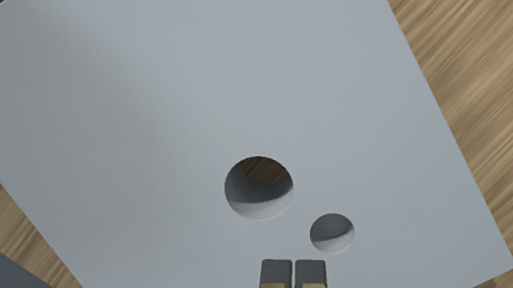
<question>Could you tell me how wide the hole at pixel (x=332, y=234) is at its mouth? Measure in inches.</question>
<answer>0.6</answer>
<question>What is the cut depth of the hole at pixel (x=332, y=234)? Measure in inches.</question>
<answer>0.5</answer>
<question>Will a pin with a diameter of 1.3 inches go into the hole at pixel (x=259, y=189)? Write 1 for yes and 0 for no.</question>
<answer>0</answer>
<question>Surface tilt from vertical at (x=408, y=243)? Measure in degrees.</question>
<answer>90</answer>
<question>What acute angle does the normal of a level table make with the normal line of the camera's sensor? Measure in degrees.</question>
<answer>16</answer>
